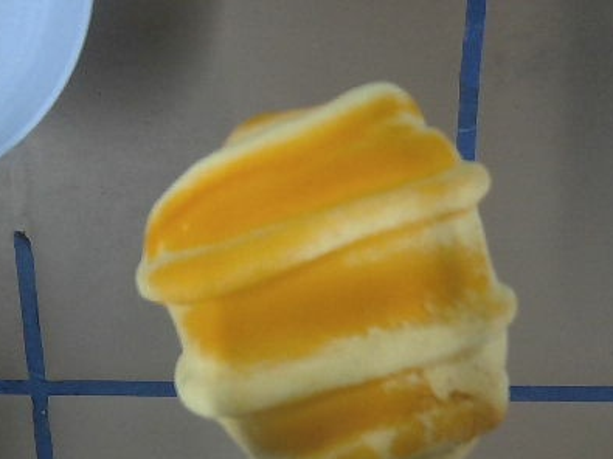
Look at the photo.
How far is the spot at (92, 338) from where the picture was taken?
41.8 centimetres
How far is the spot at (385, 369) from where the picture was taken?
11.3 centimetres
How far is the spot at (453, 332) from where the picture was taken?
11.4 centimetres
